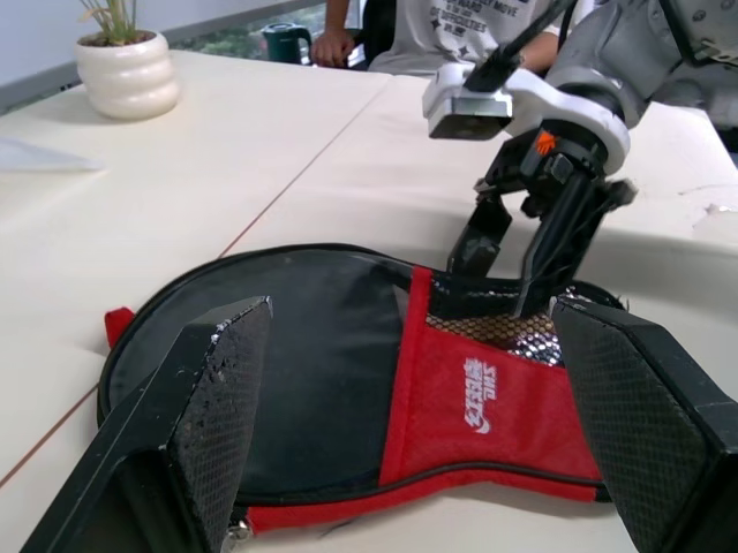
Q1. How distant is the spot at pixel [164, 379] from the spot at pixel [390, 58]?
A. 228.1cm B. 439.3cm C. 118.4cm
A1. C

Q2. How far is the spot at pixel [589, 67] to the spot at pixel [728, 399]?
A. 15.2cm B. 9.6cm C. 24.1cm D. 6.1cm
A2. C

Q3. Give me the depth of the spot at pixel [589, 67].
A. 43.2cm B. 24.9cm
A3. B

Q4. Please report the distance between the lens and the spot at pixel [164, 379].
A. 10.6cm B. 6.6cm
A4. B

